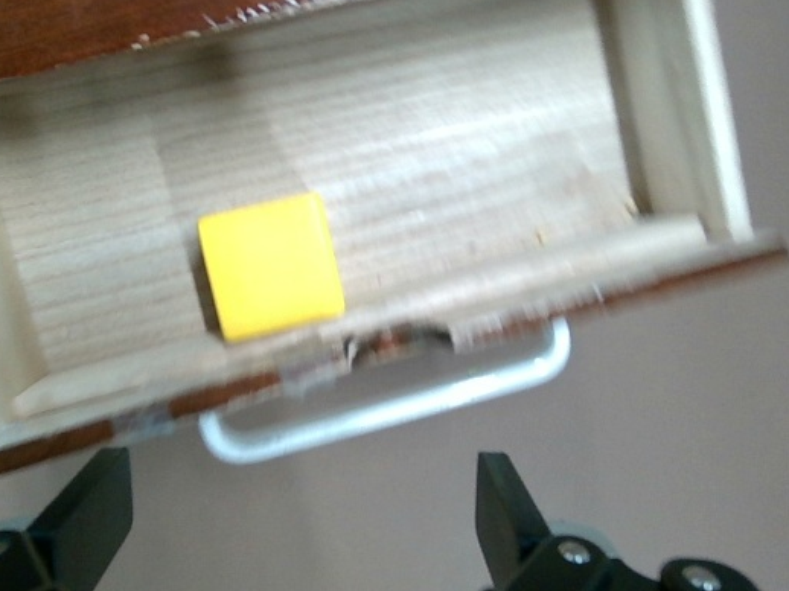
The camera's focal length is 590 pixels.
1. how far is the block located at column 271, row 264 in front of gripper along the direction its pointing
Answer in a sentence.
The axial distance from the jaws to the block located at column 271, row 264 is 7.1 cm.
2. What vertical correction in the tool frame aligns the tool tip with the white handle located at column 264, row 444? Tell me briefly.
You'd move 5.0 cm down.
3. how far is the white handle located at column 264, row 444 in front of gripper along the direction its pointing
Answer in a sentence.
The axial distance from the jaws to the white handle located at column 264, row 444 is 12.3 cm.
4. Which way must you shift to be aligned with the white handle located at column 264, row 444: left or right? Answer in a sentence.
To bring the tool in line with the white handle located at column 264, row 444, nudge it left.
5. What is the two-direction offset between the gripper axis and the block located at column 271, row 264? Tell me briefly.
You'd move 1.8 cm to the left and 4.7 cm up.
